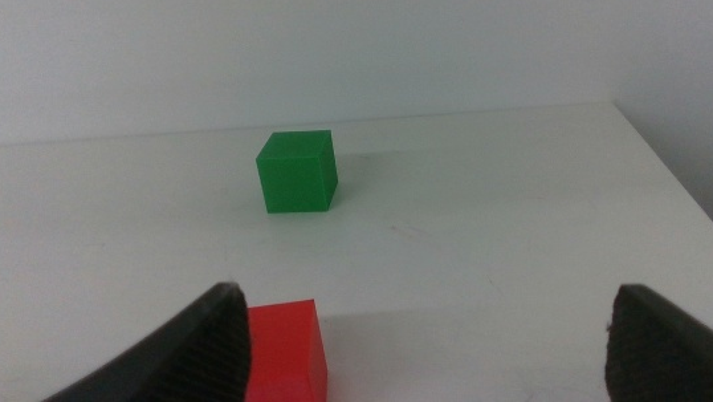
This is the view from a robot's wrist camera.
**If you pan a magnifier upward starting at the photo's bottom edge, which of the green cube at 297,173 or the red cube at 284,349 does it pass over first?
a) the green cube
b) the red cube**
b)

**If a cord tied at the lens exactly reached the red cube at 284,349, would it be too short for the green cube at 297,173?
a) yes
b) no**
a)

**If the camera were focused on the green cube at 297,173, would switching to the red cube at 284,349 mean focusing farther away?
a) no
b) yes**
a)

